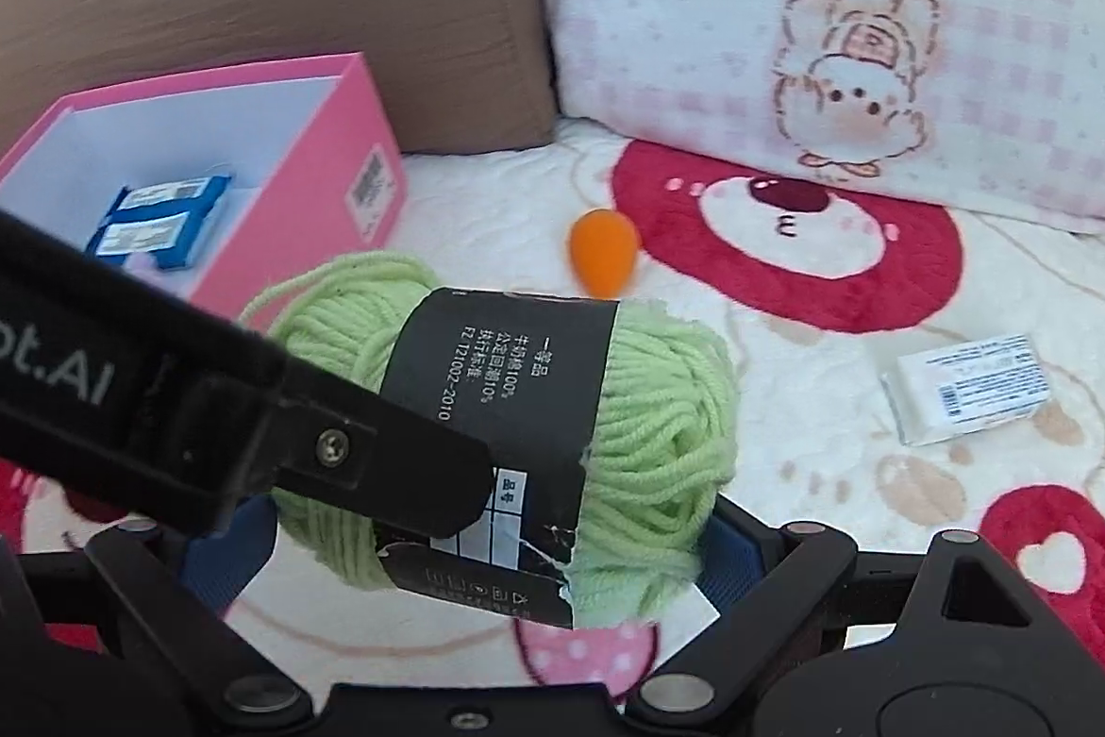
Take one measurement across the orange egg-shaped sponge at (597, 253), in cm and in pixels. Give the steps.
Actual size: about 3.7 cm
Endpoints: (569, 253), (637, 253)
Size in pixels = 637 - 569 = 68 px
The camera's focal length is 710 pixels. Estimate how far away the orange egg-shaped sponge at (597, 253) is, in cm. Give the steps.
Distance from the camera = focal length * actual size / size in pixels = 710 * 3.7 / 68 = 38.6 cm
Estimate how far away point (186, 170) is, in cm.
50.3
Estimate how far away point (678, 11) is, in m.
0.365
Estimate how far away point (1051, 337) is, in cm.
28.8
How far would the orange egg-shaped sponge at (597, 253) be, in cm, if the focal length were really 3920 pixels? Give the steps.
Distance from the camera = focal length * actual size / size in pixels = 3920 * 3.7 / 68 = 213.3 cm
